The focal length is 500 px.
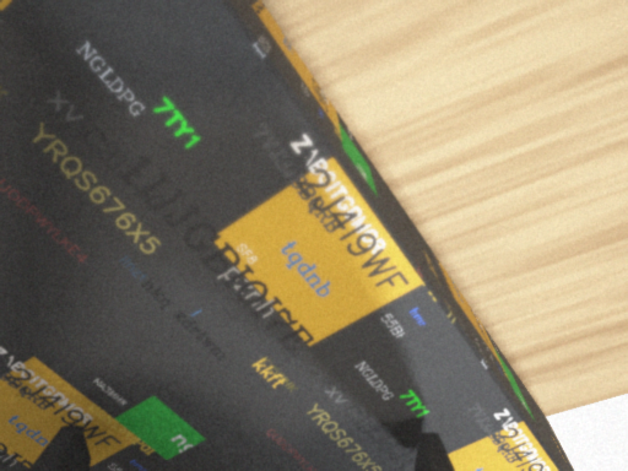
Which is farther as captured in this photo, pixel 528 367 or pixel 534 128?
pixel 528 367

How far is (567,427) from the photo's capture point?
154 millimetres

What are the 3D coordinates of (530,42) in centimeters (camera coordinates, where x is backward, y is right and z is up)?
(-9.9, 4.3, 3.9)

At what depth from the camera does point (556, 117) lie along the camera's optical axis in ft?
0.348

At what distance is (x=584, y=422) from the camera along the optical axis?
0.502 feet

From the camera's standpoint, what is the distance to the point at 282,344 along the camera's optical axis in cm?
9.1

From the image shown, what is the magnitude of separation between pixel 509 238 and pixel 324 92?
5.7 cm

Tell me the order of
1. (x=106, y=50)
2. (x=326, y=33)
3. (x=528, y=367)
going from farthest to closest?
(x=528, y=367) → (x=326, y=33) → (x=106, y=50)

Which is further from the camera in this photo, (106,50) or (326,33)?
(326,33)

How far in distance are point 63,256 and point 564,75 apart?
10.2 centimetres

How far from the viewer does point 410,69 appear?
0.101 meters

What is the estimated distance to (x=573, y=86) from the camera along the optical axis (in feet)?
0.339

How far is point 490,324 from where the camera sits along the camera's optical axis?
13.3 cm

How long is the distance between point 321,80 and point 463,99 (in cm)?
3.0

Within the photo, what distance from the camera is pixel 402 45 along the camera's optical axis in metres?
0.099

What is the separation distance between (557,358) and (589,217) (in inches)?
1.73

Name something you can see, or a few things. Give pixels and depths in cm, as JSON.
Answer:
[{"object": "box", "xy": [221, 261], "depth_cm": 8.3}]

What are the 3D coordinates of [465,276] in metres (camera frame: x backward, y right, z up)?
(-0.125, 0.038, -0.010)
